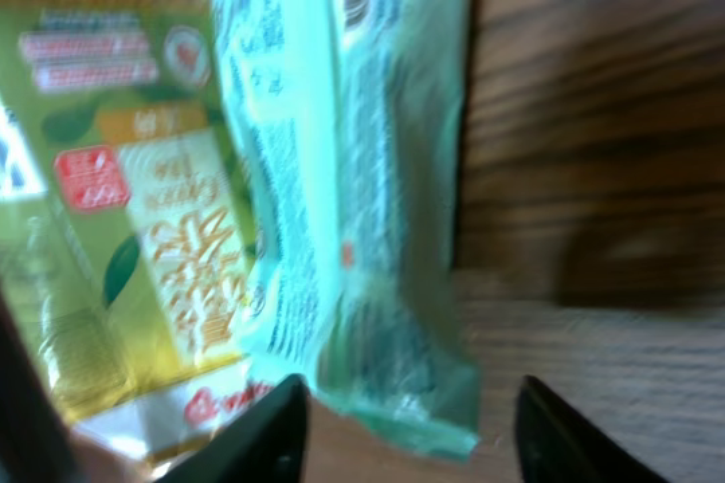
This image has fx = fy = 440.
Looking at a transparency of this image from its reverse side, is the barcode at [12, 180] to the right or left? Return JSON.
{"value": "right"}

If the arm picks up the barcode and sets it down on the green packet at [343, 69], is its sideways motion in the image rightward? Return JSON.
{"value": "yes"}

